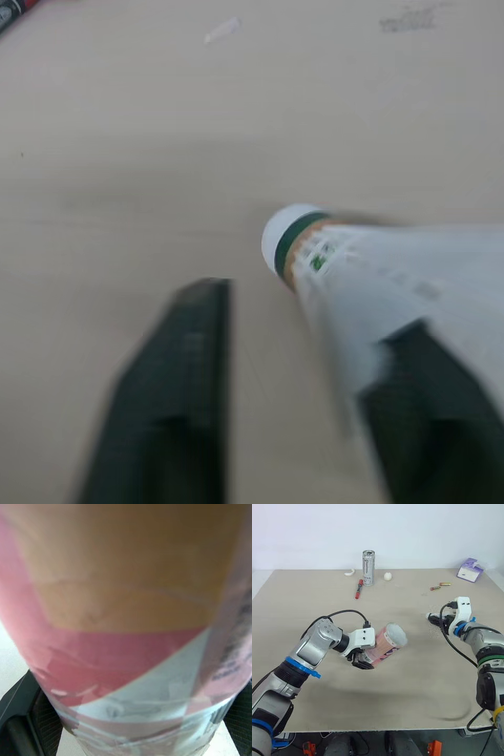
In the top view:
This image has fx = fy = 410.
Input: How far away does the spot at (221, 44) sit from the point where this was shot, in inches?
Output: 9.0 in
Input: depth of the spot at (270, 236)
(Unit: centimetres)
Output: 13.6 cm
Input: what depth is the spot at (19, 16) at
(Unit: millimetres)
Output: 306 mm
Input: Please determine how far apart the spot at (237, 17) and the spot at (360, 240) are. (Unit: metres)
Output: 0.188 m
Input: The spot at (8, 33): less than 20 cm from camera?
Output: No
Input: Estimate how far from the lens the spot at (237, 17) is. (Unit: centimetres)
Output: 23.9 cm
